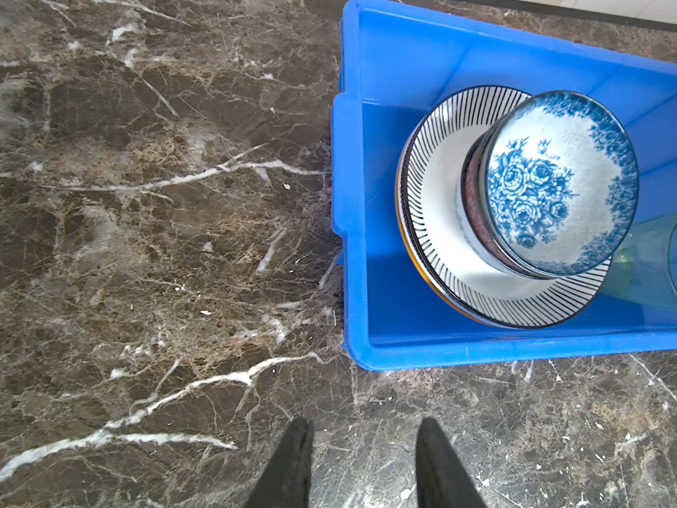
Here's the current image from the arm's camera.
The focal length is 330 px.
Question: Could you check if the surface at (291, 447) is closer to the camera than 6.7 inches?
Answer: Yes

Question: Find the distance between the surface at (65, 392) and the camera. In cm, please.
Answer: 24.5

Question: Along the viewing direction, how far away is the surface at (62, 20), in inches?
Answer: 11.7

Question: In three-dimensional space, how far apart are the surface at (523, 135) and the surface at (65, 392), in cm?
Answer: 37.7

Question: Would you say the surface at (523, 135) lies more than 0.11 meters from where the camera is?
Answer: Yes

